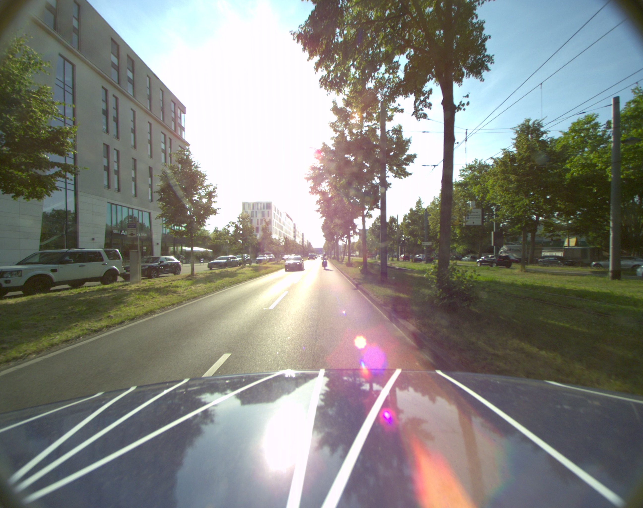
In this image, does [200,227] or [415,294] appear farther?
[200,227]

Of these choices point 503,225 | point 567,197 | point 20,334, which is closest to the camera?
point 20,334

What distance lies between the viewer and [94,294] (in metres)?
9.08

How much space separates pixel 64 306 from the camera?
721 centimetres

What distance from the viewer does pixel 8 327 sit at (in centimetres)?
525

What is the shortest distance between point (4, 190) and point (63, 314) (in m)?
4.16

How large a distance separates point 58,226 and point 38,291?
60.2ft

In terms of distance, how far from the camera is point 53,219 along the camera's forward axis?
1879 centimetres

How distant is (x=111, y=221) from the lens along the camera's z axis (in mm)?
23630

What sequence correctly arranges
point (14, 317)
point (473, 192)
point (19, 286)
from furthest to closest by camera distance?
point (473, 192) > point (19, 286) > point (14, 317)

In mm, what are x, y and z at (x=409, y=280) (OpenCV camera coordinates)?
(4840, 1350, 12563)

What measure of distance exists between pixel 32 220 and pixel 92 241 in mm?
4654

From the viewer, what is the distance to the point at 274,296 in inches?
361

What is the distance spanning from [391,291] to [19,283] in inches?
538

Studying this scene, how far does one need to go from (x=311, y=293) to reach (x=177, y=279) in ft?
32.2

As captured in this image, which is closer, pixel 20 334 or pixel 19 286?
pixel 20 334

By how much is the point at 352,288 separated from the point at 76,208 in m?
26.2

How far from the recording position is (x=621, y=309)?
594 centimetres

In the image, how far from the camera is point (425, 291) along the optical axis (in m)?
8.89

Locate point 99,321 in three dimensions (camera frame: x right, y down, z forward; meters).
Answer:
(-5.63, 1.64, 5.71)

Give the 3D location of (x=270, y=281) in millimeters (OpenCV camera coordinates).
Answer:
(-3317, 1582, 14238)

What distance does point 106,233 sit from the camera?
23125mm

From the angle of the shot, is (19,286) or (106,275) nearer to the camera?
(19,286)
